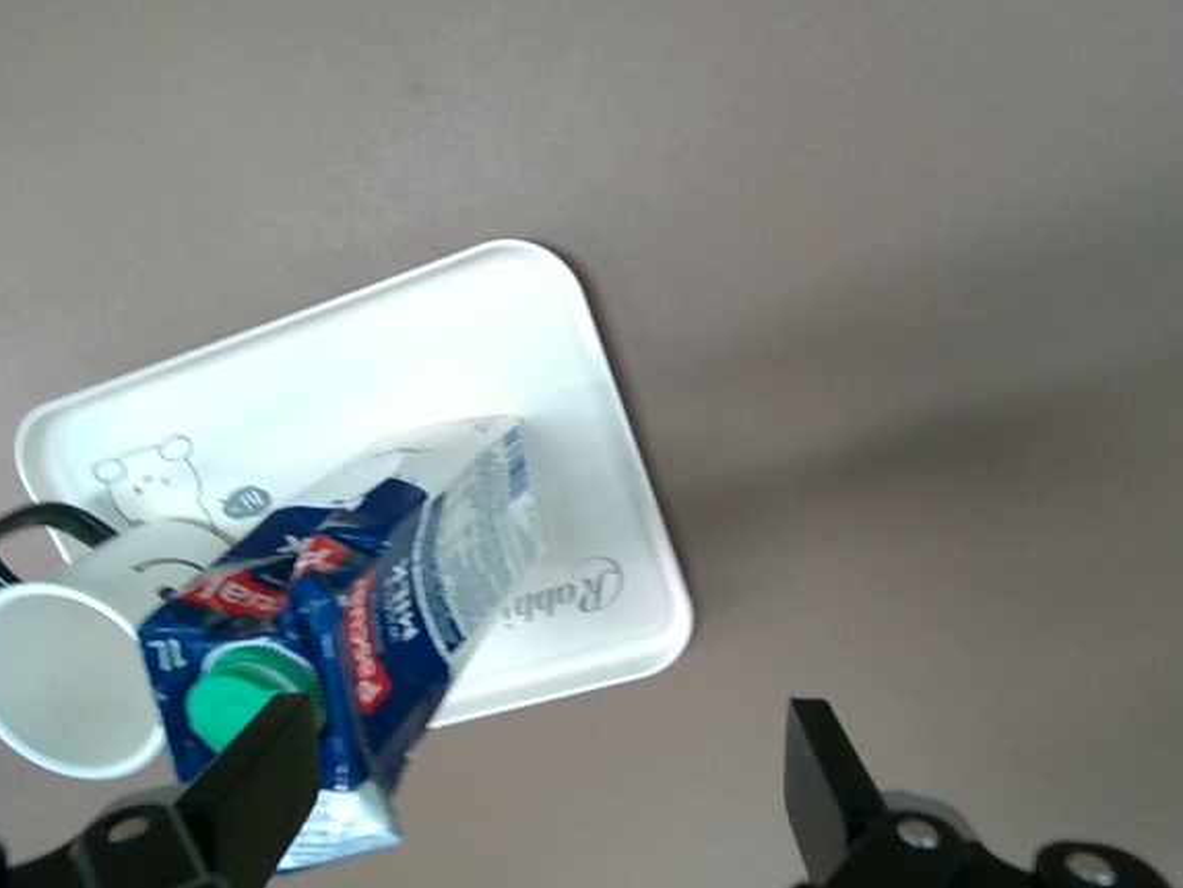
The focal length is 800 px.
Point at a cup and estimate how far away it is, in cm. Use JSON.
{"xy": [54, 674], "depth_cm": 37.1}
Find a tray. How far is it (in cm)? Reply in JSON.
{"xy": [205, 436], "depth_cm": 39.7}
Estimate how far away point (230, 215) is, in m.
0.37
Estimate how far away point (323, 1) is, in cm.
33.9
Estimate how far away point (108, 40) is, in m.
0.35
